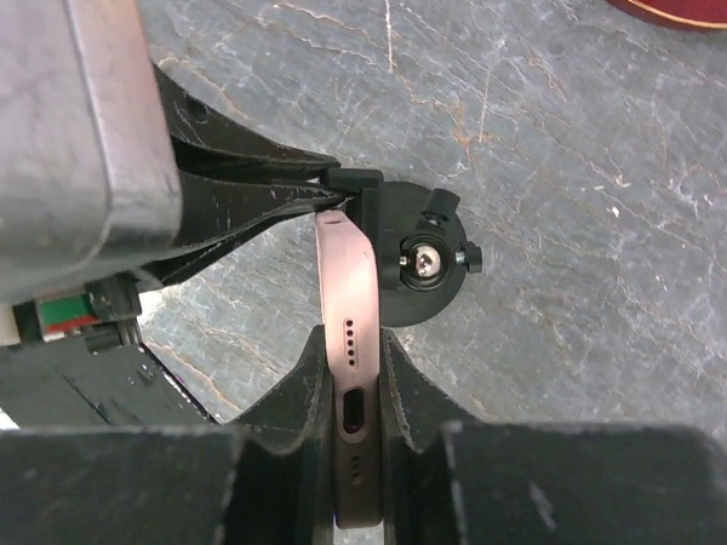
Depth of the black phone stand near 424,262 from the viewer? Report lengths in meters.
Approximately 0.20 m.
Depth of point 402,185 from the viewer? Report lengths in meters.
Approximately 0.33 m.
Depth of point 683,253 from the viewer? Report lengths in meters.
Approximately 0.38 m.
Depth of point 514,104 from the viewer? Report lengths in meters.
Approximately 0.37 m.
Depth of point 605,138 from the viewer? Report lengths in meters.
Approximately 0.37 m.
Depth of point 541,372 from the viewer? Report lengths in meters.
Approximately 0.38 m.
